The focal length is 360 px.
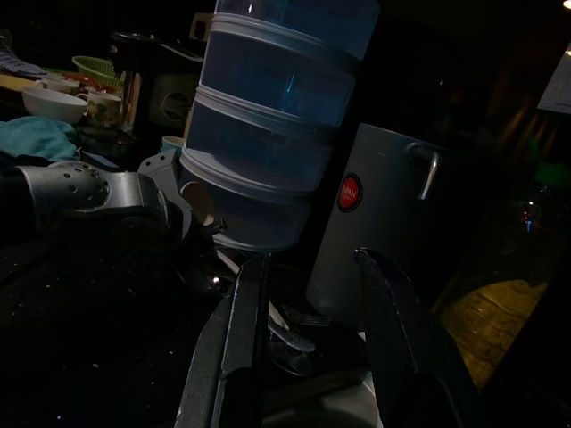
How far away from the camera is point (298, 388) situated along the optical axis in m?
0.357

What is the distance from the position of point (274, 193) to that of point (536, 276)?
0.320 metres

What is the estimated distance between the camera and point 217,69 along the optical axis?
52.1cm

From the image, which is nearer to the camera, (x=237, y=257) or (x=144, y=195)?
(x=144, y=195)

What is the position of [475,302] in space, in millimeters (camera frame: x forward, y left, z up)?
(373, -196, -101)

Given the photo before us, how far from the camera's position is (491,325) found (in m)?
0.353

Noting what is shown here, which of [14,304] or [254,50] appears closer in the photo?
[14,304]

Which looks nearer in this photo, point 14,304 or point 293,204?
point 14,304

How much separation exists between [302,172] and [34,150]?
0.514 metres

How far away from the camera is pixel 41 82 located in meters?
0.954

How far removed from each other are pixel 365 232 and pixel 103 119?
0.817m

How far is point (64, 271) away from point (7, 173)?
0.157 m

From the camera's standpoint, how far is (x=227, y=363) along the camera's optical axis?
0.222 ft

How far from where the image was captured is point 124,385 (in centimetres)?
27.9

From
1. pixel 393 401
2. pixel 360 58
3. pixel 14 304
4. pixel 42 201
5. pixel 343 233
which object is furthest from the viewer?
pixel 360 58

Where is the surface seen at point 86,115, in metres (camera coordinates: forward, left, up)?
(0.942, 0.530, 0.239)

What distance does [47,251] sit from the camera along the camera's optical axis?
1.302ft

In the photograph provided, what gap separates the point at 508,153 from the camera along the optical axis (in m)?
0.401

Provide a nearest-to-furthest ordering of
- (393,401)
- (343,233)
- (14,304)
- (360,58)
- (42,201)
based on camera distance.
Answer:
(393,401) → (42,201) → (14,304) → (343,233) → (360,58)

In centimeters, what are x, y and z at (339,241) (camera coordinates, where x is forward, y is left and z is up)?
(43.6, -6.3, -4.2)

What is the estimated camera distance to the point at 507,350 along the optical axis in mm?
339

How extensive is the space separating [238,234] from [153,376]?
10.64 inches

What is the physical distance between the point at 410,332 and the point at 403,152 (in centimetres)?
33.4
